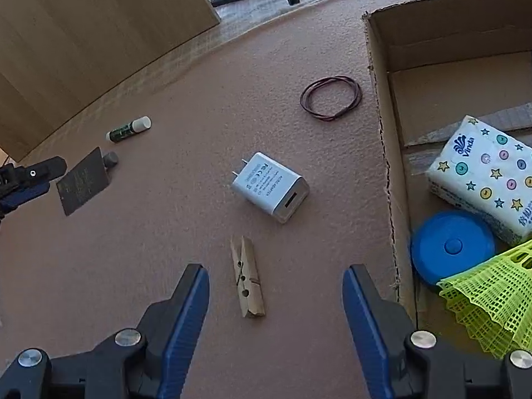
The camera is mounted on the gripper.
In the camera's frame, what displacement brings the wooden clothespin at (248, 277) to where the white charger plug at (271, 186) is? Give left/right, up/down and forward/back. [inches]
right 0.6 in / up 2.5 in / forward 0.5 in
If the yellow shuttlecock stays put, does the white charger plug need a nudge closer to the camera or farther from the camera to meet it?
closer
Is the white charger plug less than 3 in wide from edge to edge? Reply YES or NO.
YES
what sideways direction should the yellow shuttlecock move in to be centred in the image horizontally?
left
